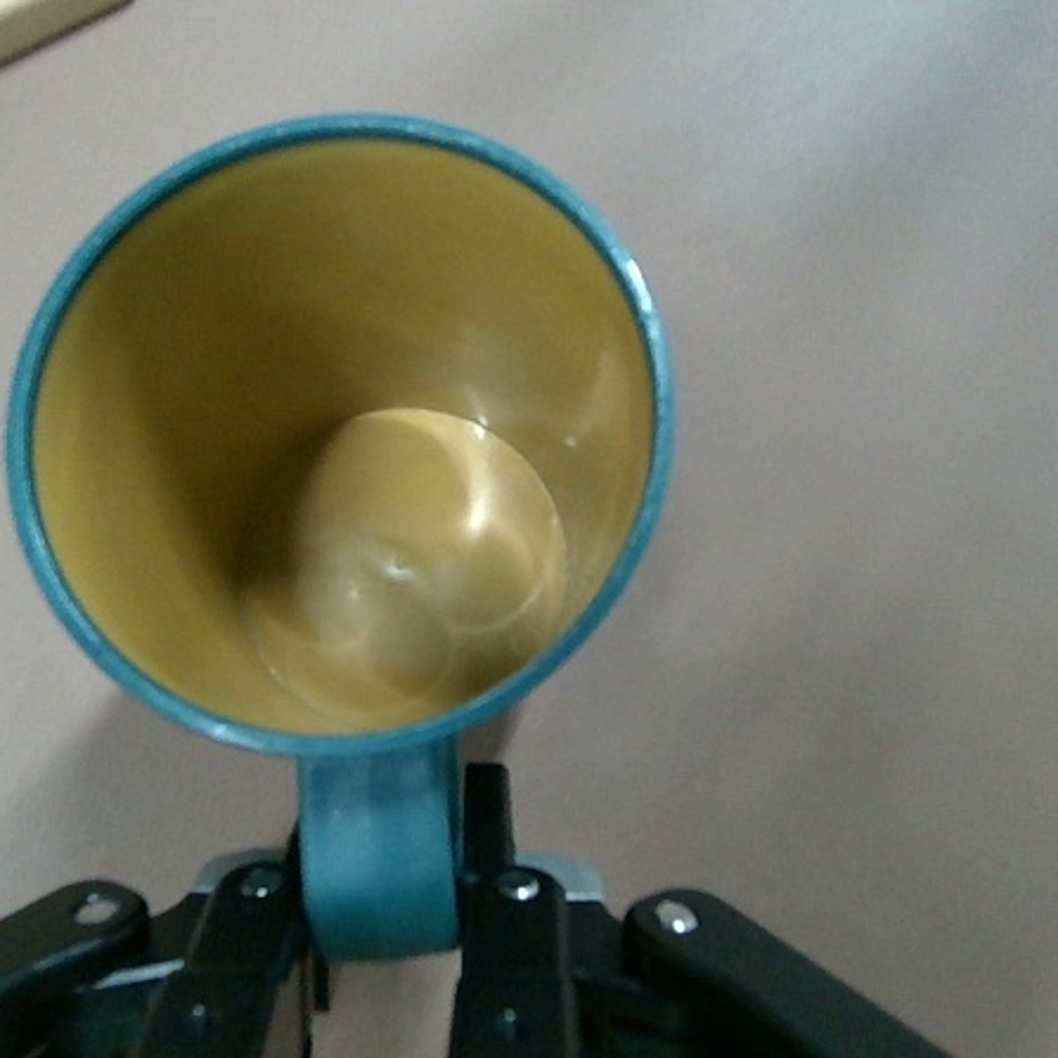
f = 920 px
How about the cup near (x=337, y=450), does it exceed 0.036 metres across? Write 1 for yes and 0 for no.
1
How far is the handle near (x=379, y=853) away from the cup near (x=337, y=450)? Reply in plain English.
They're about 0.072 metres apart.
In this picture, how far from the camera is the handle near (x=379, y=853)? Reply in plain English.
The depth is 0.112 metres.
